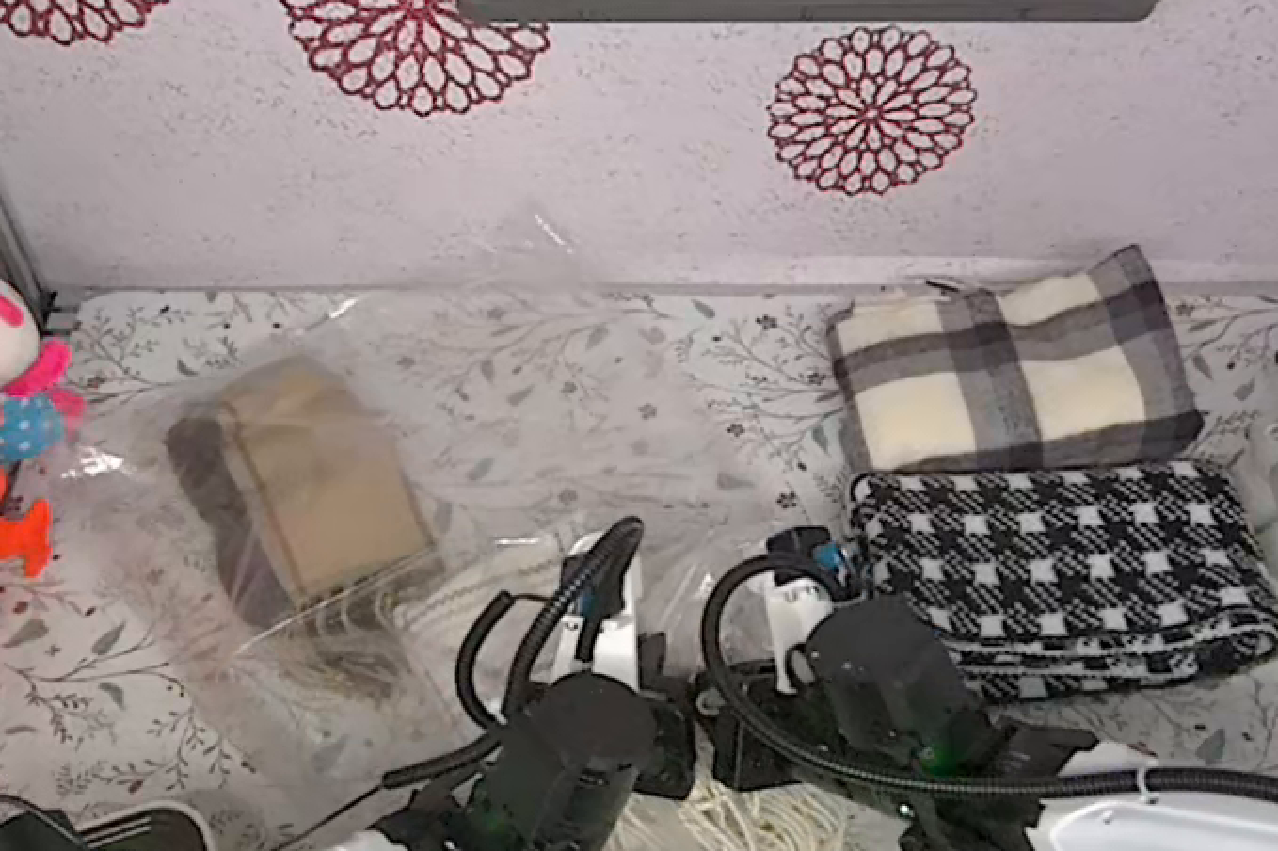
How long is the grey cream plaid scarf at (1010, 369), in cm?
27.2
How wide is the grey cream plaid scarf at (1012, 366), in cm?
17.3
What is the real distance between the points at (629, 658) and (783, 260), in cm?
58.6
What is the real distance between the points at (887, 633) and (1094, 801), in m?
0.12
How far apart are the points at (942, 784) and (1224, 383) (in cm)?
63.3
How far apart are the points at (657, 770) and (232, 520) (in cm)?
42.1
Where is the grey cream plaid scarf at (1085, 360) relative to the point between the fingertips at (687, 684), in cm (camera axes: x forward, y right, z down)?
21.2, 31.8, -21.4
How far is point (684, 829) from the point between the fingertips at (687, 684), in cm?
9.2
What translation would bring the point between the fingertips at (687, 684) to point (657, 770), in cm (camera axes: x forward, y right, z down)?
-9.9, -2.1, 3.0
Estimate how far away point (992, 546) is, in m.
0.99
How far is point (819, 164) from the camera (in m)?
1.19
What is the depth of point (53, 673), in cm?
100.1
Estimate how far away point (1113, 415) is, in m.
1.08
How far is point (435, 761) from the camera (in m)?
0.71
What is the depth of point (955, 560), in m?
0.98
